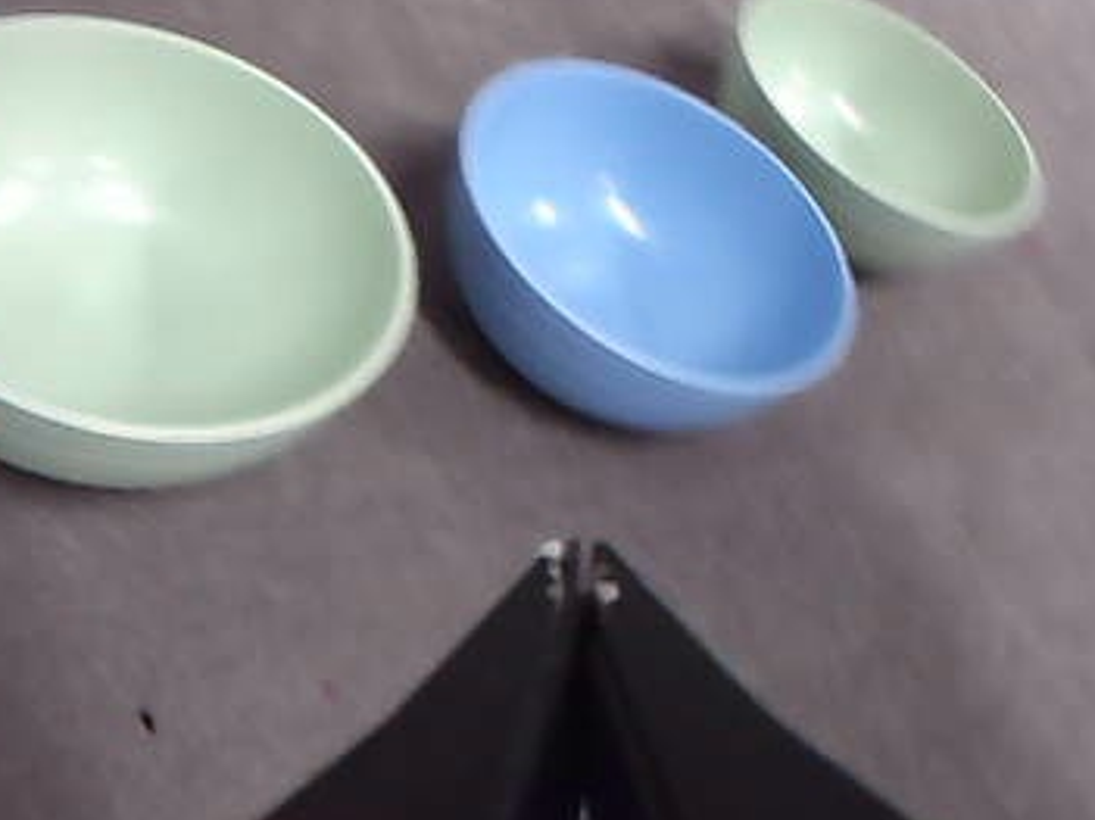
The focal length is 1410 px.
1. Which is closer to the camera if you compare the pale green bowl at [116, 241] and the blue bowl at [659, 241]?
pale green bowl
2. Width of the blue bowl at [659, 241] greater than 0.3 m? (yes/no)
no
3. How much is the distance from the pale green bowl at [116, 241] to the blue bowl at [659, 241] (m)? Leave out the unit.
0.188
